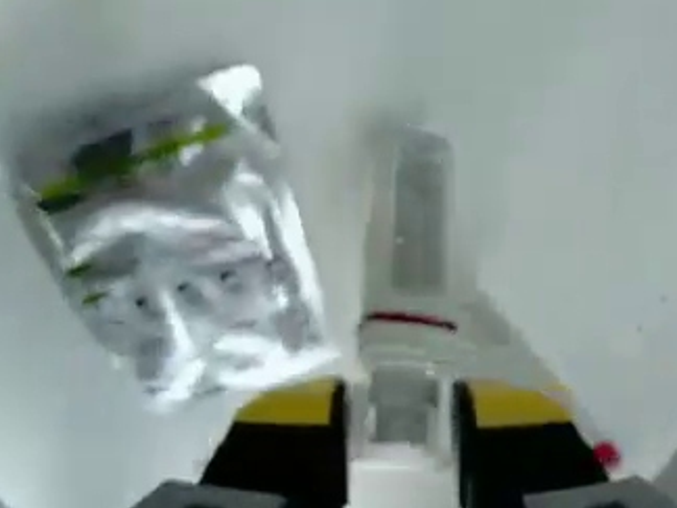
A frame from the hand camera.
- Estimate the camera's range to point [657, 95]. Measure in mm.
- ~209 mm
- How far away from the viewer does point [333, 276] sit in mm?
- ~217 mm
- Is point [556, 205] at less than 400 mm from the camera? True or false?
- True
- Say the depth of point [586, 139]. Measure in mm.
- ~211 mm
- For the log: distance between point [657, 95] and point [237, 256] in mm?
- ~258 mm
